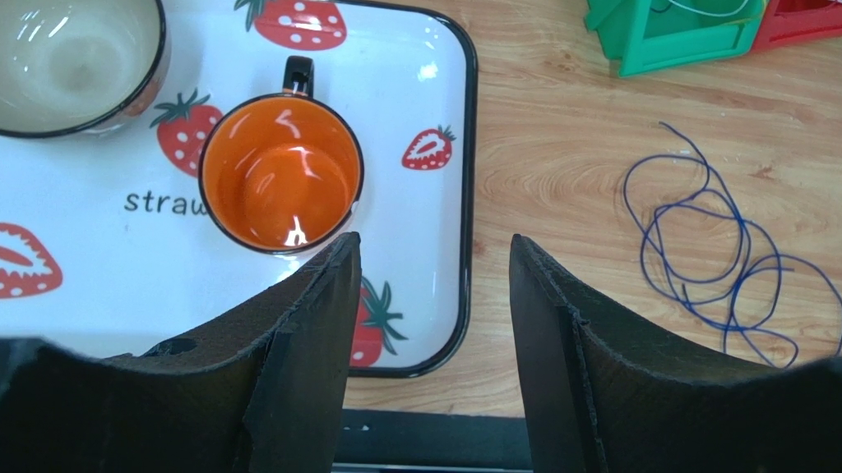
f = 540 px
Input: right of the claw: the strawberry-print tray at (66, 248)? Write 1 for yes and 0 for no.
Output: 0
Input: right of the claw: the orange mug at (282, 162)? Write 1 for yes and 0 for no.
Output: 0
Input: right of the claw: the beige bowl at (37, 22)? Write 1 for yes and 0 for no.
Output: 0
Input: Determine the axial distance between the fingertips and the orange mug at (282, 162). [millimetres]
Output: About 163 millimetres along the axis.
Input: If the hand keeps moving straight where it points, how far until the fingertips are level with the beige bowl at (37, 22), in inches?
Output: That'd be 8.1 inches.
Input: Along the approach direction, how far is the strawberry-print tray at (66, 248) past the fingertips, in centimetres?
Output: 10.1 centimetres.
